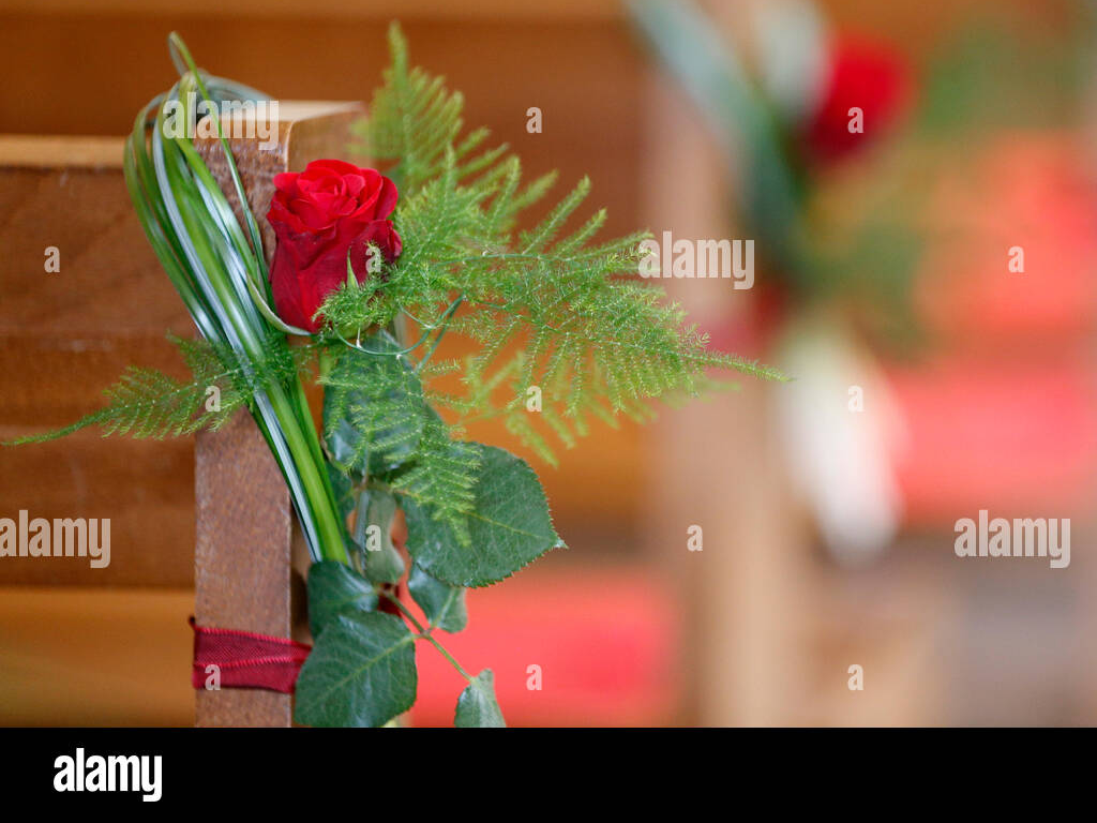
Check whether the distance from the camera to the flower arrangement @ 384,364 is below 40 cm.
no
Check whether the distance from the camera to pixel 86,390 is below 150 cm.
yes
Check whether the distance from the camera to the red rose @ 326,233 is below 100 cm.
yes
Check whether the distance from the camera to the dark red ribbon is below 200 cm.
yes
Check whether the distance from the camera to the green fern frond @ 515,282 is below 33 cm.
no
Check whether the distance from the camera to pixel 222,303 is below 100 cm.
yes
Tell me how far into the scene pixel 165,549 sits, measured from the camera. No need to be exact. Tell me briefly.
Maybe 80 cm.
